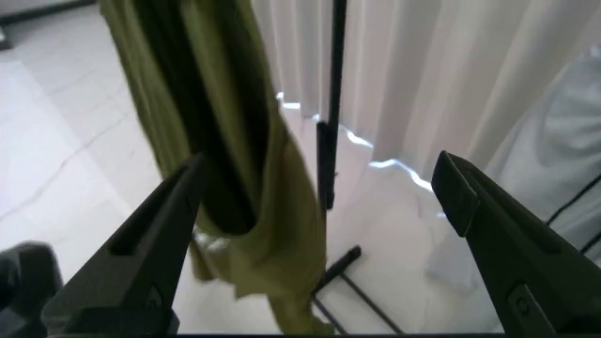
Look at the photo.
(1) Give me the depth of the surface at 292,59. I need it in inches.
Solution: ~66 in
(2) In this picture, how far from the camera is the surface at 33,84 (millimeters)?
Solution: ~2223 mm
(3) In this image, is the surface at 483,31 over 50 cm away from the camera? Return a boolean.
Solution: True
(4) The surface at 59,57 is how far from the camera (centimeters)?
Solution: ~252 cm
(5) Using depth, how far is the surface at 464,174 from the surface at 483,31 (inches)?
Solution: ~40 in
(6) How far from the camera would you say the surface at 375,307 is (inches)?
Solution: ~43 in
